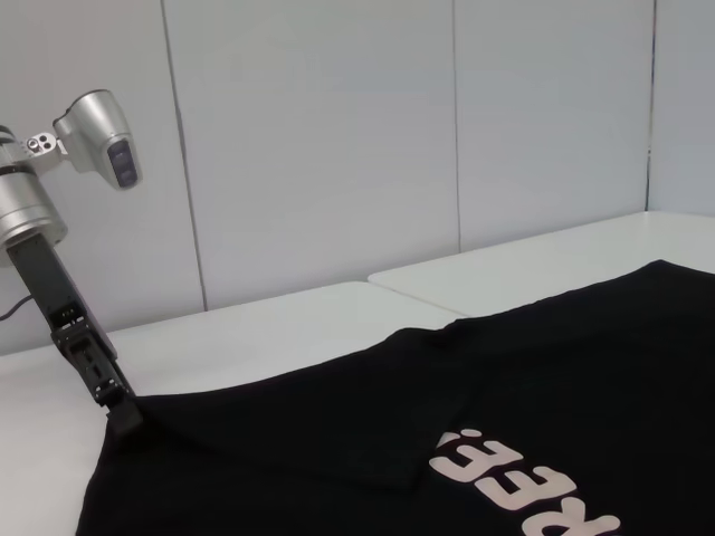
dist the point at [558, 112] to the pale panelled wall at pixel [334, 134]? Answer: 15.5in
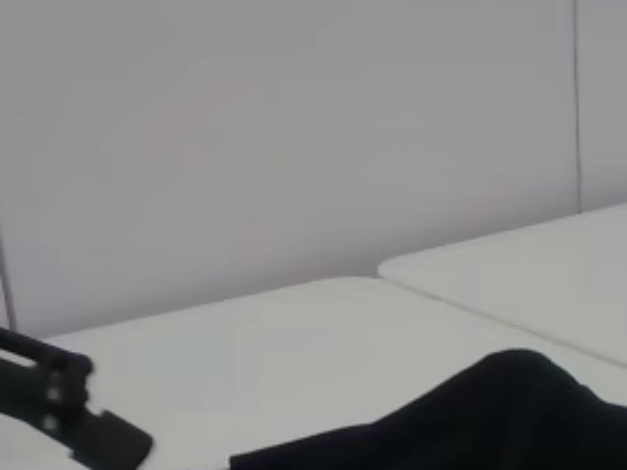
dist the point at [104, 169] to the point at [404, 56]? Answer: 7.8in
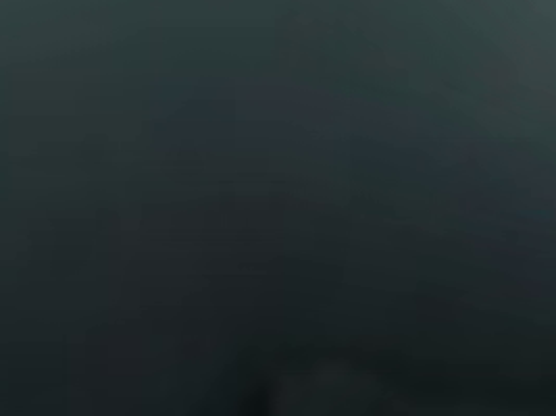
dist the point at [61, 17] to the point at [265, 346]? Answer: 2.8in
